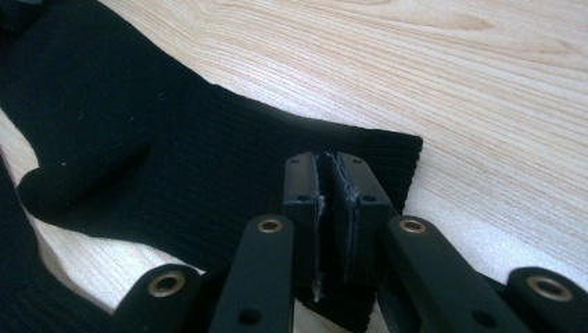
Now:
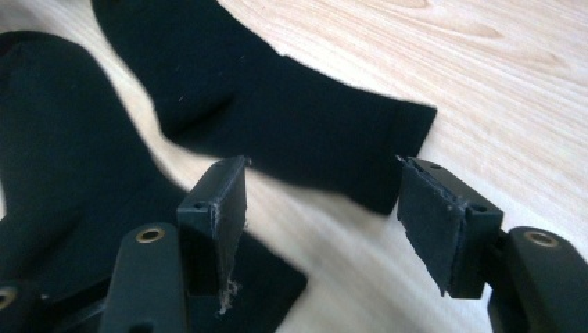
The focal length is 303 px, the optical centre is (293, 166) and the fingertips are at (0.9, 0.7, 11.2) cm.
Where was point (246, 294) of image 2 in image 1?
out of view
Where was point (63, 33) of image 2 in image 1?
out of view
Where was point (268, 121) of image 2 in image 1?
[193, 179]
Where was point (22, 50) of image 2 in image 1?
out of view
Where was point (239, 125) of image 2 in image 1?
[154, 189]
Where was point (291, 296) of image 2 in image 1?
out of view
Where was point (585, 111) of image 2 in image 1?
out of view
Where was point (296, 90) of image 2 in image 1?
[230, 130]
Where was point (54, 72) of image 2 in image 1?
out of view
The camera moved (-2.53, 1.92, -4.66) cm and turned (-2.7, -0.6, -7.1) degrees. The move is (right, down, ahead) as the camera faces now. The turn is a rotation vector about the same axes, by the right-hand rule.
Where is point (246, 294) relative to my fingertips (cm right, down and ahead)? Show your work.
In image 1: out of view, so can't triangulate
Depth ~ 11.7 cm
Right of the camera = (x - centre x) * depth / focal length = (246 - 293) * 11.7 / 303 = -1.8 cm
Down from the camera = (y - centre y) * depth / focal length = (294 - 166) * 11.7 / 303 = 4.9 cm
From the fingertips = (right, down, depth) - fingertips = (-1.8, 4.9, 11.7) - (0.9, 0.7, 11.2) = (-2.7, 4.2, 0.5) cm
Would closing now pinch that exact spot? no
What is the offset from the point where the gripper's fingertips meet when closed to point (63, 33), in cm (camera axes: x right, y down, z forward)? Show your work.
In image 1: out of view, so can't triangulate
Depth ~ 22.7 cm
Right of the camera ~ -17.5 cm
Down from the camera ~ -10.0 cm
From the fingertips = (right, down, depth) - fingertips = (-17.5, -10.0, 22.7) - (0.9, 0.7, 11.2) = (-18.4, -10.7, 11.5) cm
Would closing now pinch that exact spot? no
